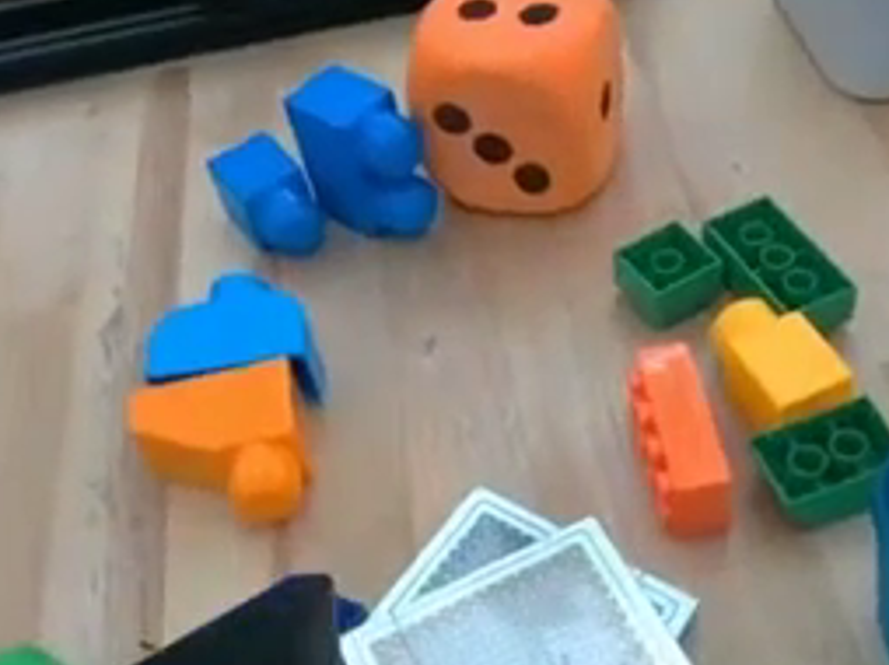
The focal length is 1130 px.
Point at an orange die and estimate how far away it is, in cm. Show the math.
Pixel: (516, 36)
Opposite edges: (407, 91), (621, 91)
Span in the image = 621 - 407 = 214 px
Actual span: about 9.3 cm
Depth = focal length * actual span / span in the image = 1130 * 9.3 / 214 = 49.1 cm
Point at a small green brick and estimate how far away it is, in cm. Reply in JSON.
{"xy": [782, 271], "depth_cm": 44.4}
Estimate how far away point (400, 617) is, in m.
0.35
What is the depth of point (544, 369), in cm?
45.6
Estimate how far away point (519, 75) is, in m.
0.46
